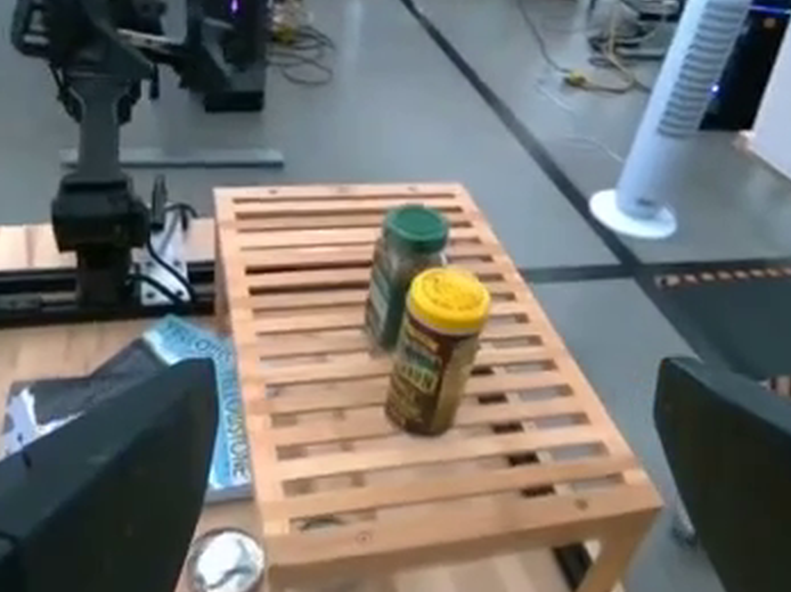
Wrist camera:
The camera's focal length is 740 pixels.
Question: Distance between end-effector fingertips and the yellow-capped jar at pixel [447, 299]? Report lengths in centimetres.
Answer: 33.1 centimetres

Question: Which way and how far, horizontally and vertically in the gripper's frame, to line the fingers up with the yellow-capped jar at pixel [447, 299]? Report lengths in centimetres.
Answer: right by 3.7 centimetres; down by 11.4 centimetres

